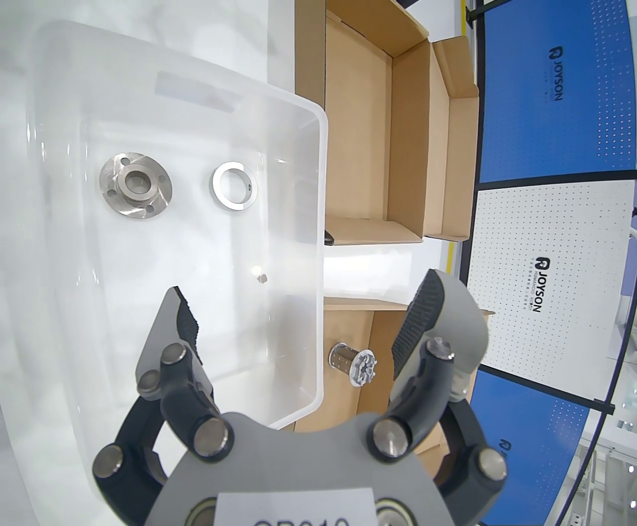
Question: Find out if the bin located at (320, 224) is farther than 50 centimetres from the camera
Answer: no

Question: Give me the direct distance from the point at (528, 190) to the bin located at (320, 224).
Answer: 214.4 centimetres

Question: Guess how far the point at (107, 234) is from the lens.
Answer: 21.0 centimetres

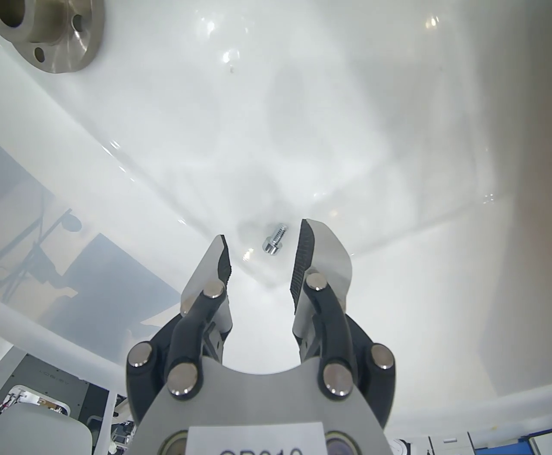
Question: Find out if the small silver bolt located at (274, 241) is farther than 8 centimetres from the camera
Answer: yes

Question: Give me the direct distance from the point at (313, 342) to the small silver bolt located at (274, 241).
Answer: 9.1 centimetres

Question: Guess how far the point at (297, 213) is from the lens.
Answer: 14.3 centimetres

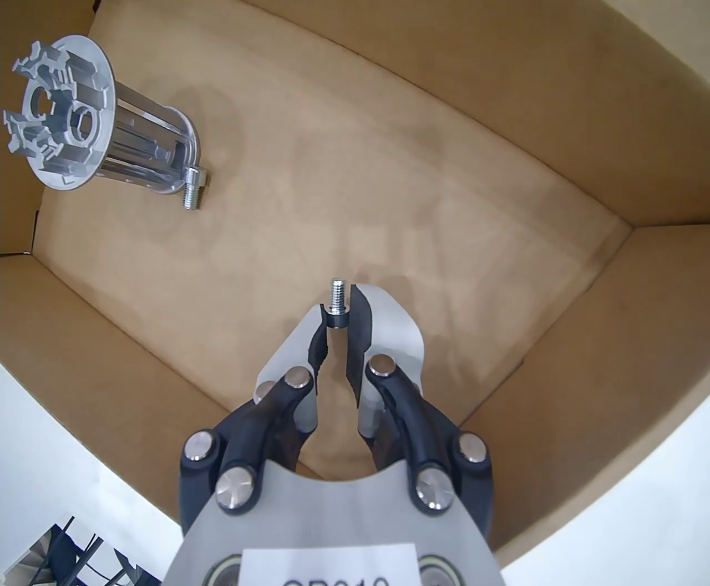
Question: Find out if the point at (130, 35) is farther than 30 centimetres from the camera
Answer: no

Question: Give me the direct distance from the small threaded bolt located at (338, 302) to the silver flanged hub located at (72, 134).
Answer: 11.6 centimetres

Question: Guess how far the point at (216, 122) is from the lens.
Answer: 13.2 centimetres

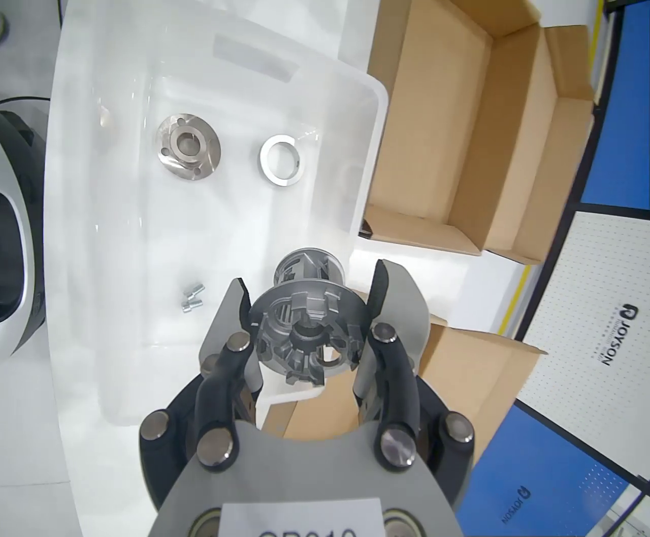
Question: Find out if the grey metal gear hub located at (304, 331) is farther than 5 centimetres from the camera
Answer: yes

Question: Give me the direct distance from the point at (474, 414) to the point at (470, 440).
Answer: 50.9 centimetres

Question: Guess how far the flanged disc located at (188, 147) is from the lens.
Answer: 23.0 centimetres

